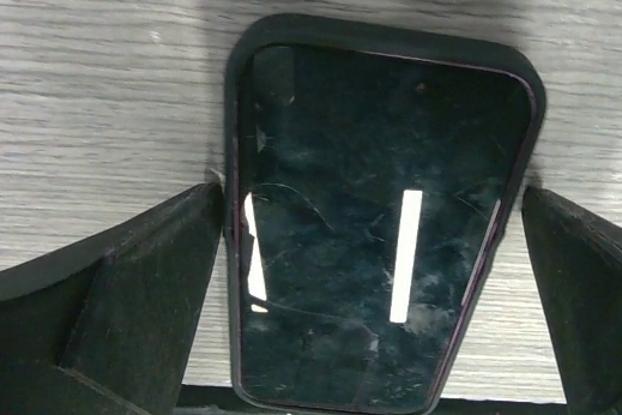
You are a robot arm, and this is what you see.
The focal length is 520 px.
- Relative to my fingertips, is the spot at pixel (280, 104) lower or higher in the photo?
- higher
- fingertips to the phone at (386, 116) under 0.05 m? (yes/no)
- yes
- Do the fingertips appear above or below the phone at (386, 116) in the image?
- below
